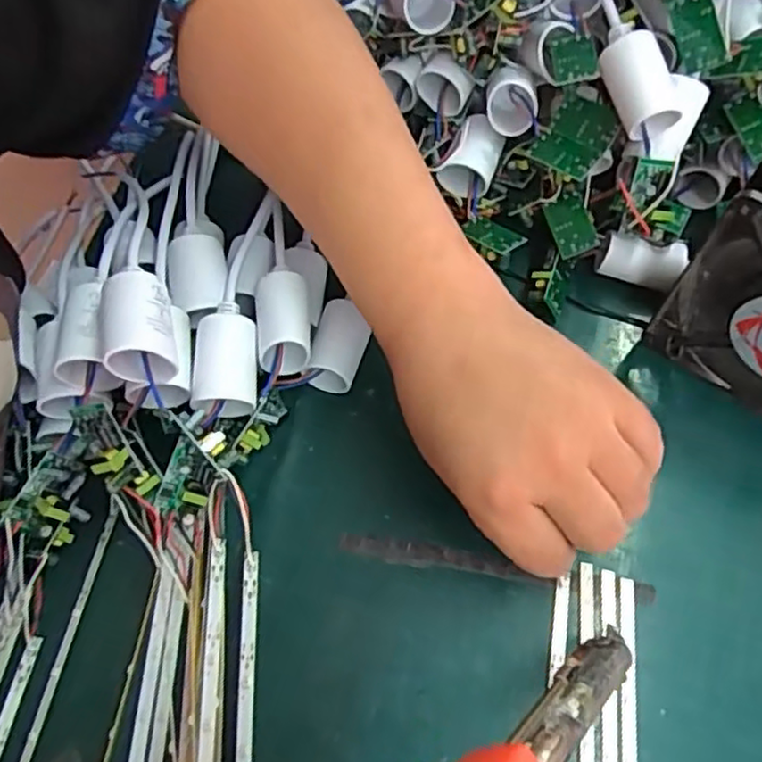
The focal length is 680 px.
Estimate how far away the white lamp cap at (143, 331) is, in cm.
28.4
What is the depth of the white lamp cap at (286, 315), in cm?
32.6
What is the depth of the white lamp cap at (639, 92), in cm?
32.4
